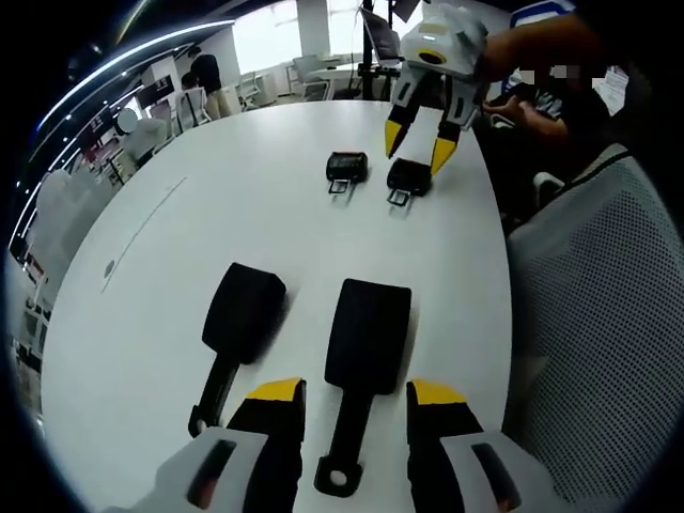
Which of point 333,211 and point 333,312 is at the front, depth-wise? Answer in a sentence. It's point 333,312.
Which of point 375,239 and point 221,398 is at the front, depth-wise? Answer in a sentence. It's point 221,398.
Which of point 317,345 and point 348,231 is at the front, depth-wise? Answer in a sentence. It's point 317,345.
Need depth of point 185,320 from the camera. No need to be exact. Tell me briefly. Looks like 7 in.
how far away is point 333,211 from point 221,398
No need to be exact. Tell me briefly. Looks like 8 in.
